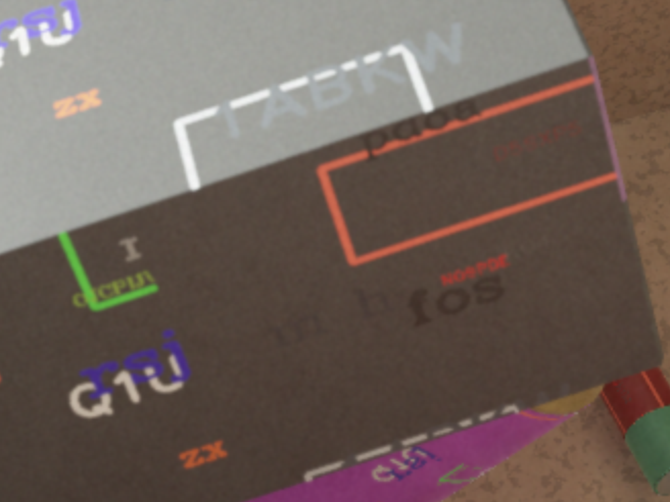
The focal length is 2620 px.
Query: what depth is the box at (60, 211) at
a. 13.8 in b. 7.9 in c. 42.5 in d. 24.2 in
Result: a.
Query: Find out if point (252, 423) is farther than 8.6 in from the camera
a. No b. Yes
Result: b.
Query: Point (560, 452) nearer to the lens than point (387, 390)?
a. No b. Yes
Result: a.
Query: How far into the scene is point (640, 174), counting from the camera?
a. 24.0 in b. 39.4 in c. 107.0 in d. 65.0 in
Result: a.
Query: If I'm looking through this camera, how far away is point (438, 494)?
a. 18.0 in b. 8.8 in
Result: a.
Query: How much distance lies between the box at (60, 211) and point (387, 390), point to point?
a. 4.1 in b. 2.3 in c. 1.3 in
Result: b.
